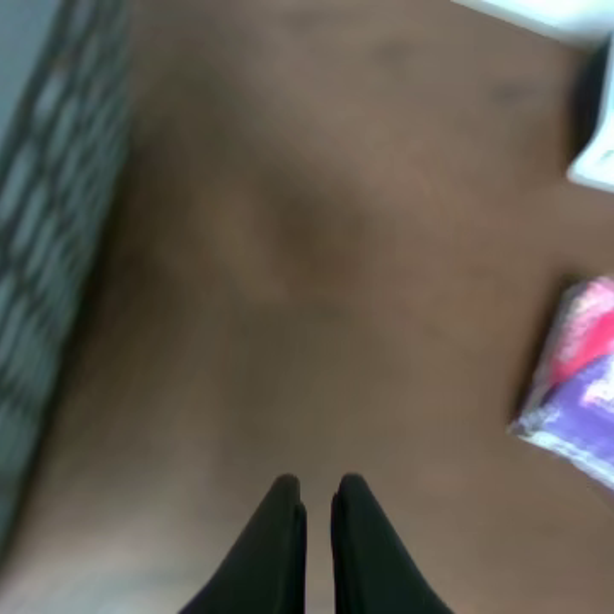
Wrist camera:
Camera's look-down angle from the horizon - 70 deg
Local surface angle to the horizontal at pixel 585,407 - 17 deg
